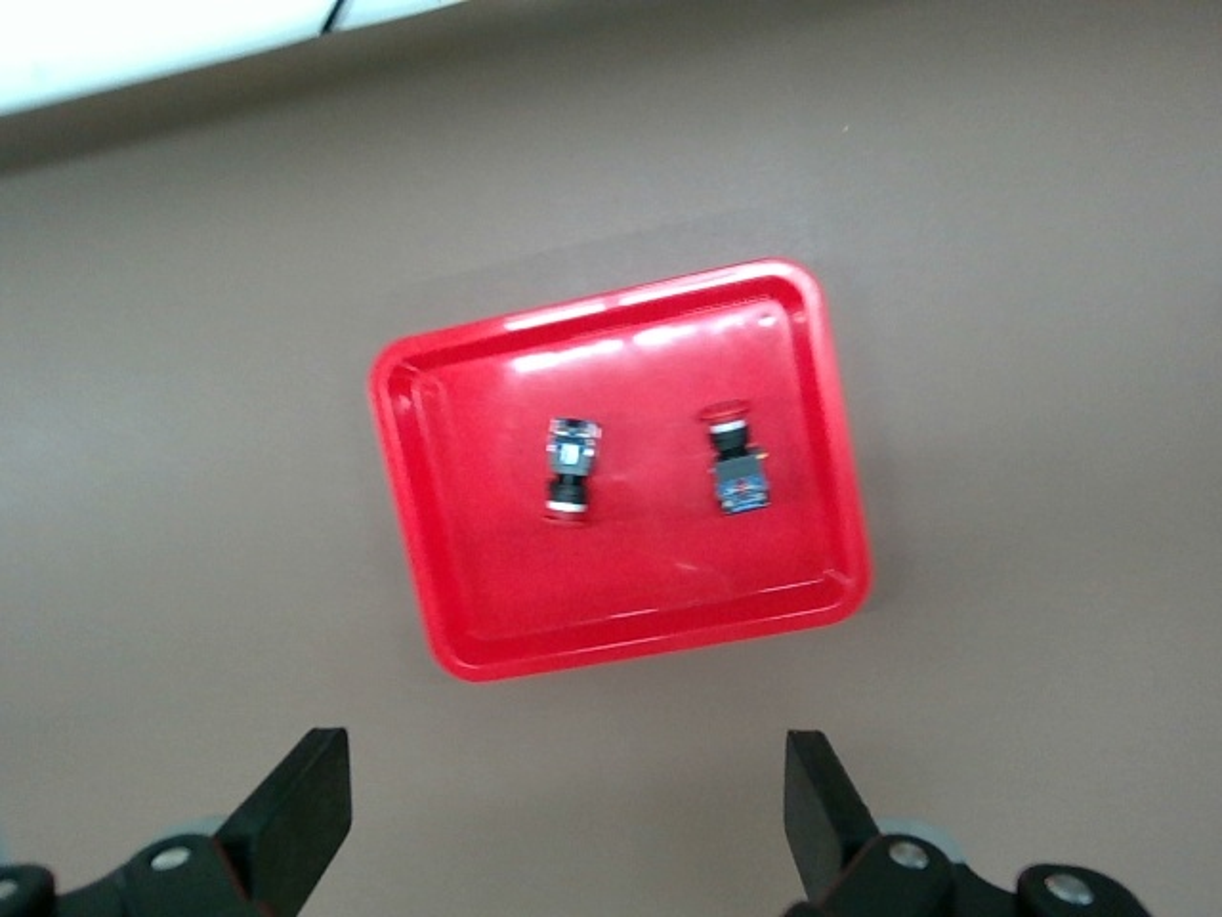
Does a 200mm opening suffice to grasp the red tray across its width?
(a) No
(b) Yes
a

